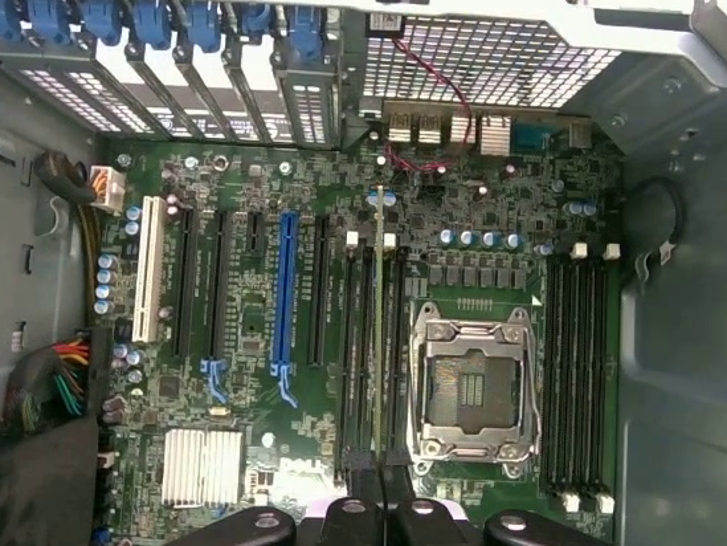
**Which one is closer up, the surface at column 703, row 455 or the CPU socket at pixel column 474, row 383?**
The surface at column 703, row 455

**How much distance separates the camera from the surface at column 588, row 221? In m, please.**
0.33 metres

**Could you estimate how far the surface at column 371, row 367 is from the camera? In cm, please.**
31 centimetres

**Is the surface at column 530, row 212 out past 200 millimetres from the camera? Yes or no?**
Yes

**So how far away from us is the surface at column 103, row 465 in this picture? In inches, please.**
12 inches

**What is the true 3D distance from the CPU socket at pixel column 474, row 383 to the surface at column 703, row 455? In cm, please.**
12 centimetres

